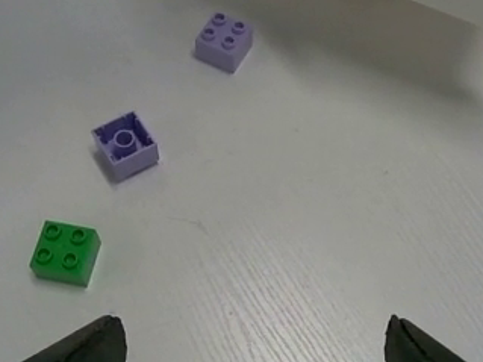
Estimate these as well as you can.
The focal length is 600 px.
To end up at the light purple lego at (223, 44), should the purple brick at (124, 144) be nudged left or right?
right
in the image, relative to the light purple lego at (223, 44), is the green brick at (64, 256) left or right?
left
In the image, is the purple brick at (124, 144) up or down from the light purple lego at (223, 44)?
down
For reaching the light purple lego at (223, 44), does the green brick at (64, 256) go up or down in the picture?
up
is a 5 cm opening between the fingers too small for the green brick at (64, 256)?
No
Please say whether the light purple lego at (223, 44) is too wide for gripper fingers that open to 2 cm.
Yes
